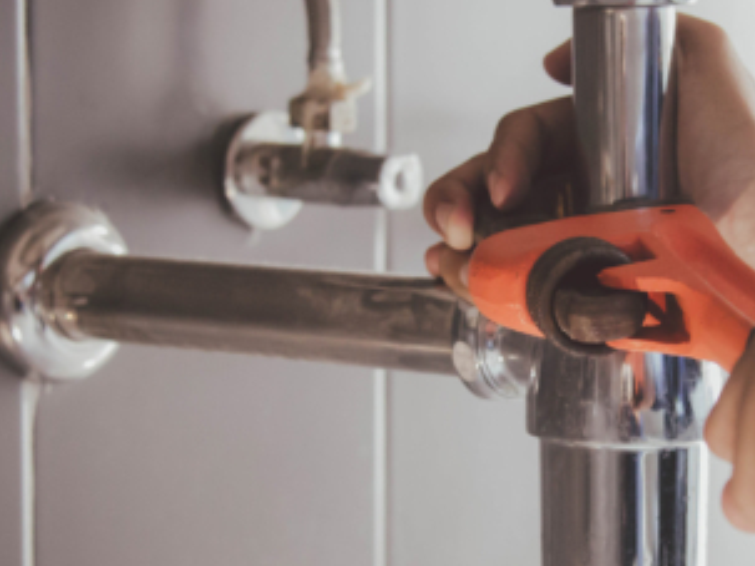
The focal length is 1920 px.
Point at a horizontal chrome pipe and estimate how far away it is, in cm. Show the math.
Position in the image: (255, 312)
Edge pixels: (46, 292), (449, 327)
Apparent size = √((449 − 46)² + (327 − 292)²) = 405 px
Actual size ≈ 14.8 cm
Depth = focal length × actual size ÷ apparent size = 1920 × 14.8 ÷ 405 = 70.2 cm
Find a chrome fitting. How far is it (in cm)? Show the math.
Position in the image: (310, 173)
Edge pixels: (225, 168), (422, 183)
Apparent size = √((422 − 225)² + (183 − 168)²) = 198 px
Actual size ≈ 8.8 cm
Depth = focal length × actual size ÷ apparent size = 1920 × 8.8 ÷ 198 = 85.3 cm
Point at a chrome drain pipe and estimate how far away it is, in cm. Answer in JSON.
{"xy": [626, 395], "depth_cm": 60.8}
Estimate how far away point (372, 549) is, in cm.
97.0
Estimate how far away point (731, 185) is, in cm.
88.8
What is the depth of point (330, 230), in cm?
92.9
